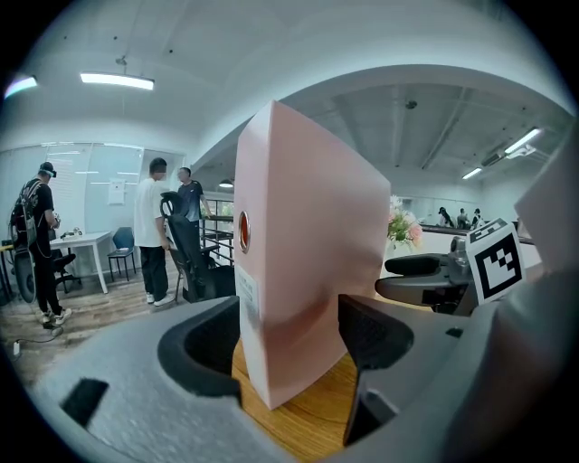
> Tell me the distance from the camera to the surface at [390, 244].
Approx. 35 cm.
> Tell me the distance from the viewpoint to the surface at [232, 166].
Approx. 492 cm.
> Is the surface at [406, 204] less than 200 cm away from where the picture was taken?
Nope.
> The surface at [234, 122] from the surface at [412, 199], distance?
Approx. 596 cm.
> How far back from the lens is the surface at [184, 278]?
Approx. 79 cm.
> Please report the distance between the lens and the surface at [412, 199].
Approx. 404 cm.
